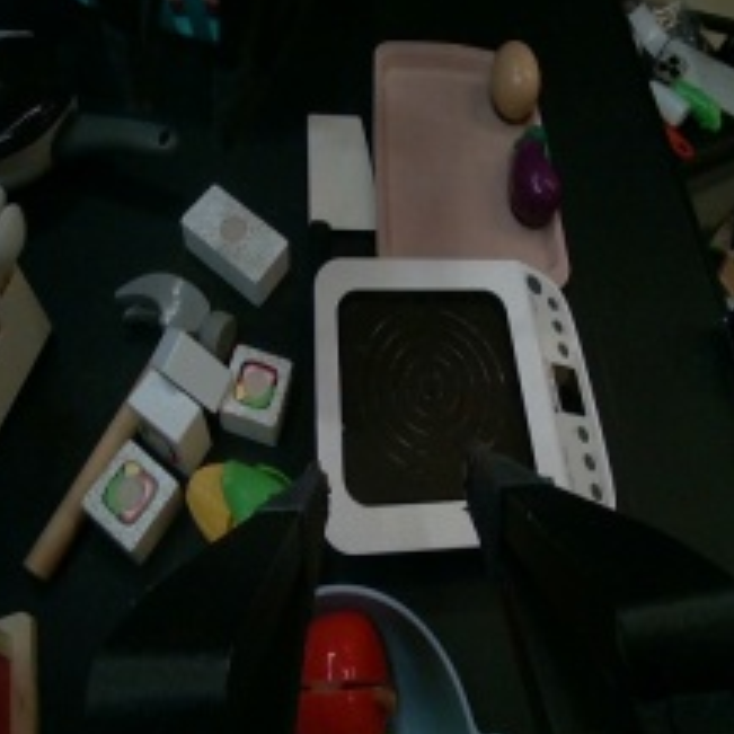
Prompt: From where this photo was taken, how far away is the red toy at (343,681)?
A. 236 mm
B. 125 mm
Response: A

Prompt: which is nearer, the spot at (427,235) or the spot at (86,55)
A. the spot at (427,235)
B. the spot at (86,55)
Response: A

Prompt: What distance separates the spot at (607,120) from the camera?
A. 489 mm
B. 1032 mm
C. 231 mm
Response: A

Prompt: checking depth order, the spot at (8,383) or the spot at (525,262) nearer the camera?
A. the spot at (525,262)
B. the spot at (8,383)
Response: B

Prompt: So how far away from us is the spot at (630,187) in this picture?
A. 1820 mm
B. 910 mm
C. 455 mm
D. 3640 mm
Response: C

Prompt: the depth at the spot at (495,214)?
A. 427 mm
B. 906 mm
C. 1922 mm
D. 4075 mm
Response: A

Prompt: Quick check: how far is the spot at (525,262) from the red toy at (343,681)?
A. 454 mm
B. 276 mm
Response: B

